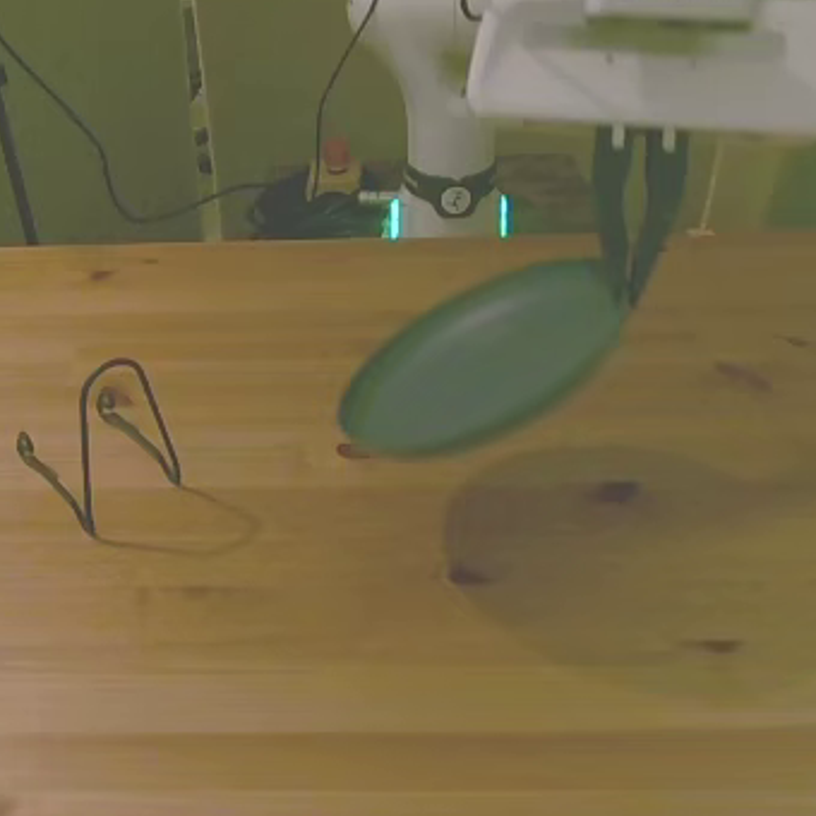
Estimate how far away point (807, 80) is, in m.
0.497
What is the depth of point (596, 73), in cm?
51.7
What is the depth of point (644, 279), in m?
0.515
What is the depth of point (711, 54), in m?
0.507
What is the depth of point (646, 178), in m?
0.517
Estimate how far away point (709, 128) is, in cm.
53.3
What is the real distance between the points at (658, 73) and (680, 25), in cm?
2.9
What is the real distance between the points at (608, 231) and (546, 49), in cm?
10.7
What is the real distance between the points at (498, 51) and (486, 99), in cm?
2.8
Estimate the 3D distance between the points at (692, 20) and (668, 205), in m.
0.101
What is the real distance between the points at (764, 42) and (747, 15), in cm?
1.7
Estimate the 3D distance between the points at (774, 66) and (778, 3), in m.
0.034
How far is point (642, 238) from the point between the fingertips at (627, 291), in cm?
3.1
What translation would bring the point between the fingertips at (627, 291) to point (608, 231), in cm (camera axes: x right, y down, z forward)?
-1.3, -3.3, -0.8
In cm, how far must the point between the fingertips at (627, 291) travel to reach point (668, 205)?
5.2
